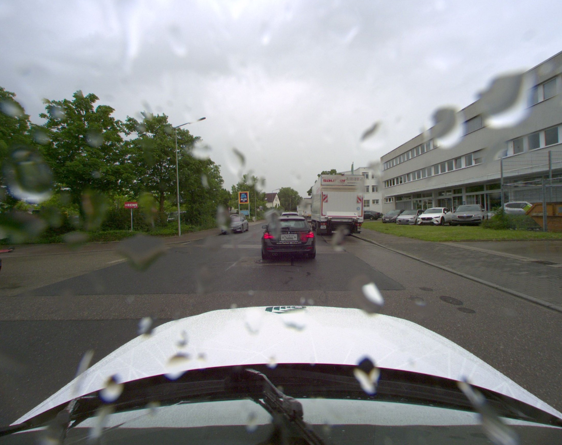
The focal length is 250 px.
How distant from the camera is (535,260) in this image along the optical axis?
6638 millimetres

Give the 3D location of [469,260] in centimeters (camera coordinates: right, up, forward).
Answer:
(562, -111, 747)

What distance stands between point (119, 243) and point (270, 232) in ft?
40.5

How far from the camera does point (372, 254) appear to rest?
30.0 feet

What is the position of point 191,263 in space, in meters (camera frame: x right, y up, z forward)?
(-2.81, -1.25, 7.94)

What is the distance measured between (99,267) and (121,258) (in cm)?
182

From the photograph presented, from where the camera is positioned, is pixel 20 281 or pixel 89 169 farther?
pixel 89 169

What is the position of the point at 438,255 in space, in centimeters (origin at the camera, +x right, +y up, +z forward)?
(534, -111, 851)

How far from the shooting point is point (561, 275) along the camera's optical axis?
548 cm

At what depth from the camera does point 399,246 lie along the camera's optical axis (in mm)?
11045

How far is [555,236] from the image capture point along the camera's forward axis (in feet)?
31.5

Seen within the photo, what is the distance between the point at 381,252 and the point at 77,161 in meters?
17.8

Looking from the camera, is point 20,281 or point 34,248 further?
point 34,248

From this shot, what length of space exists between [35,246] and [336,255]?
16.9 metres

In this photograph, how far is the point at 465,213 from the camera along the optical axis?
17.0 metres

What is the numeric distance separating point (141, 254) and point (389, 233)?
14125 mm

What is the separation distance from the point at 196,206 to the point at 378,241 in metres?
18.2

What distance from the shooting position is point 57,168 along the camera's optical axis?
15.6m

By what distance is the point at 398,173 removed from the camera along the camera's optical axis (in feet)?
146

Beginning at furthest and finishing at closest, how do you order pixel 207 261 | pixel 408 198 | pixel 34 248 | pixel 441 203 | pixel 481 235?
pixel 408 198
pixel 441 203
pixel 34 248
pixel 481 235
pixel 207 261

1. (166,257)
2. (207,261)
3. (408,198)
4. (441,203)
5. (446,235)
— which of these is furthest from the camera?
(408,198)

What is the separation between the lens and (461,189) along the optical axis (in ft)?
101

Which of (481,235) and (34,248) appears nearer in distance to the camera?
(481,235)
